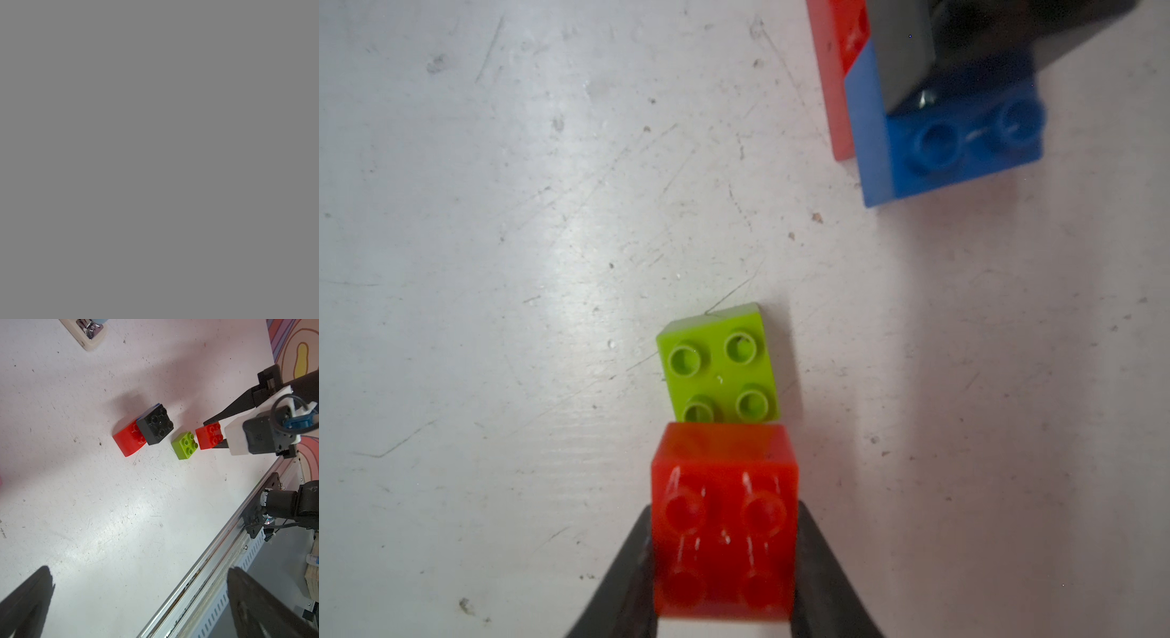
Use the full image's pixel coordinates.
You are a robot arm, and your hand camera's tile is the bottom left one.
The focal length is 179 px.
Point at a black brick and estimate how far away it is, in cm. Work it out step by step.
Pixel: (154, 424)
Endpoints: (141, 433), (168, 416)
Span in the image = sqrt((168 - 141)^2 + (433 - 416)^2) = 32 px
Real span: about 3.7 cm
Depth = focal length * real span / span in the image = 179 * 3.7 / 32 = 20.7 cm
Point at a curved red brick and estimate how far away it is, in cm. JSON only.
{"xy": [127, 441], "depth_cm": 22.8}
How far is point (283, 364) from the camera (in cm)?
53.8
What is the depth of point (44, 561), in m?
0.188
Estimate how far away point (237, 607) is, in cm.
8.6
